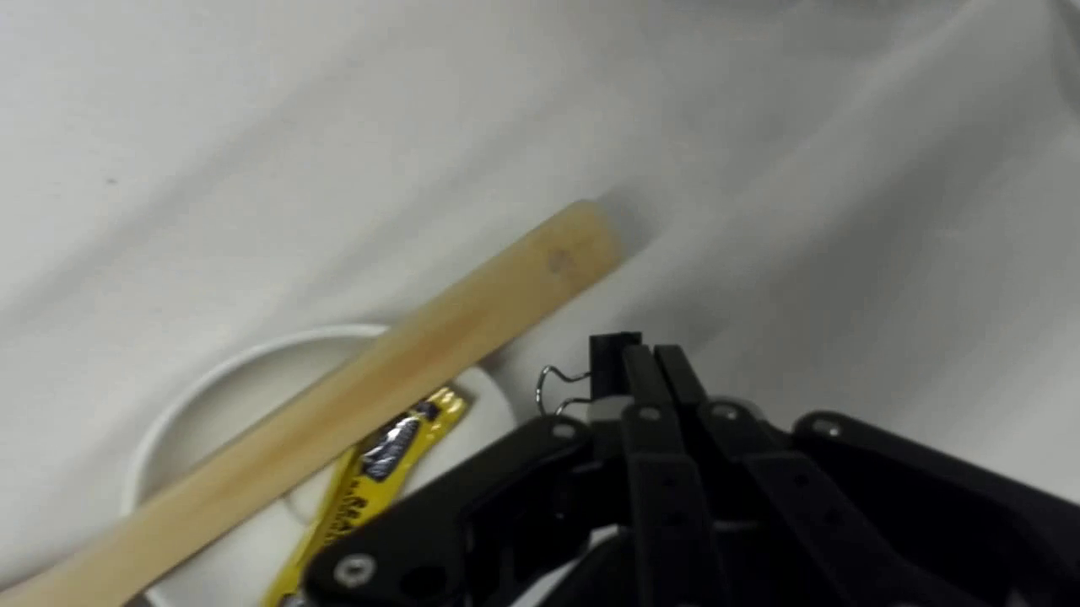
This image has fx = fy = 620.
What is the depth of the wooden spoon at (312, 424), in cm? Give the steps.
Actual size ≈ 2.1 cm
Edges: (294, 397), (335, 457)
Apparent size = sqrt((335 - 294)^2 + (457 - 397)^2) = 73 px
Distance = focal length * actual size / apparent size = 620 * 2.1 / 73 = 17.8 cm
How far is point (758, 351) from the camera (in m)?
0.27
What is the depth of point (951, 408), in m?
0.34
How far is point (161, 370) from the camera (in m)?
0.18
